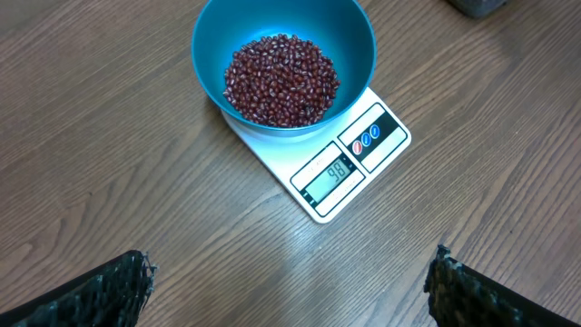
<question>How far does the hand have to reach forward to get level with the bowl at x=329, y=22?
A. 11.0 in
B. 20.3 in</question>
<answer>A</answer>
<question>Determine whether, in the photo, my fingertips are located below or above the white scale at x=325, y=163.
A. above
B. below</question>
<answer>B</answer>
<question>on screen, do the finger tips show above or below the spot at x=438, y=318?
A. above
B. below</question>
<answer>A</answer>
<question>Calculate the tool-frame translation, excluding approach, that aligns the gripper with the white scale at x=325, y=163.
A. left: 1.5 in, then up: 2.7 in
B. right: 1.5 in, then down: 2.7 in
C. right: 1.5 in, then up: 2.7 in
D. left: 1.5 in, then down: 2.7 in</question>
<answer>B</answer>
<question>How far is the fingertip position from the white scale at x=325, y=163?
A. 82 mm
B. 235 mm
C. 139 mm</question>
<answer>B</answer>
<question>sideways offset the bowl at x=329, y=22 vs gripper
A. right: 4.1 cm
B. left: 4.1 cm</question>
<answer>A</answer>
